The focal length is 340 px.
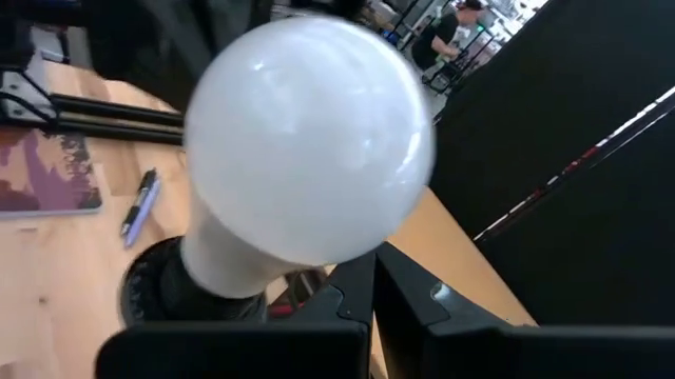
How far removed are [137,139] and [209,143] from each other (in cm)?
62.4

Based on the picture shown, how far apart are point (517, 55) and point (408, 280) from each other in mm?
1330

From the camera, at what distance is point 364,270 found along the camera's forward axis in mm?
80

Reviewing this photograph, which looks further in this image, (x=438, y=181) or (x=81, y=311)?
(x=438, y=181)

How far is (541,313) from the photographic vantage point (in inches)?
41.61

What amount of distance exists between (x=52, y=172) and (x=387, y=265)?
0.556 meters

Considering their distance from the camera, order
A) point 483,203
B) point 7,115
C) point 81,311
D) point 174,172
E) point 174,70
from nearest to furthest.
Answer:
point 174,70
point 81,311
point 7,115
point 174,172
point 483,203

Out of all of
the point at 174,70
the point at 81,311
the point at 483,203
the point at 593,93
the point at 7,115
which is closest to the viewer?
the point at 174,70

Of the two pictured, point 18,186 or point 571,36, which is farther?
point 571,36

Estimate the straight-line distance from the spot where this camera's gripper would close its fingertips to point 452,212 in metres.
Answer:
1.237

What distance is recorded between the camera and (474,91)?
4.129 feet

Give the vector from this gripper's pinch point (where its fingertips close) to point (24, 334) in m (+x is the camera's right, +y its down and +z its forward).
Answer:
(-0.327, 0.126, 0.233)

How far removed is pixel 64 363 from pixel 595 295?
119.8 cm

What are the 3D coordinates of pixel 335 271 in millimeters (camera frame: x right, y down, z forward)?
(-1, 18, 78)

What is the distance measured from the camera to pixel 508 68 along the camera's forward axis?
118.0 centimetres

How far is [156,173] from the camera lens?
1.856 feet

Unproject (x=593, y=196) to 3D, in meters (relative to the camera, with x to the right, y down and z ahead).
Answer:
(0.743, 0.016, 0.993)

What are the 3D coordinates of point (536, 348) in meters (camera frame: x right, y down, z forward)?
(0.020, 0.016, 0.035)

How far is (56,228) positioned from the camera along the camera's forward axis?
42.3 cm

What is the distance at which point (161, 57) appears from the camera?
11.6 centimetres

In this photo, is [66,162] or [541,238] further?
[541,238]

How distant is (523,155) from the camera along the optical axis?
1130 mm

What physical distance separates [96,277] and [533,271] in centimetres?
114.1

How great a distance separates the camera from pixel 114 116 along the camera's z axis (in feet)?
1.940

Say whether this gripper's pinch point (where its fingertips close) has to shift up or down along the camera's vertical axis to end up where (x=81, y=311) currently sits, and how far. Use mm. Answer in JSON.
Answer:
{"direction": "down", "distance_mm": 117}

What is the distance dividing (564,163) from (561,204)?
12.7 centimetres

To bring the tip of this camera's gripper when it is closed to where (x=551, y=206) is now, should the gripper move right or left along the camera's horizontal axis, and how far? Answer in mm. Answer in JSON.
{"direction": "right", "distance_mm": 652}
